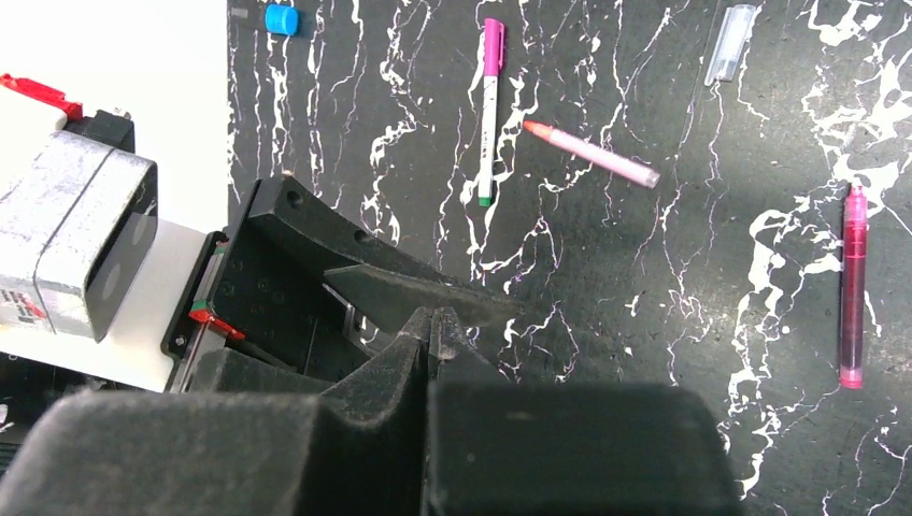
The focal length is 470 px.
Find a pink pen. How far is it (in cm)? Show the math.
Location: (628, 169)
Edge pixels: (523, 126), (656, 181)
Span in the image = √((656 - 523)² + (181 - 126)²) = 144 px
Real span ≈ 10.6 cm
Depth = focal length · real span / span in the image = 470 · 10.6 / 144 = 34.6 cm
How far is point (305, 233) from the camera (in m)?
0.18
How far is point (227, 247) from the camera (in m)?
0.17
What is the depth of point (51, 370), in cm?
15.5
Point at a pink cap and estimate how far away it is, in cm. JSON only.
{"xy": [492, 26], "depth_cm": 34.8}
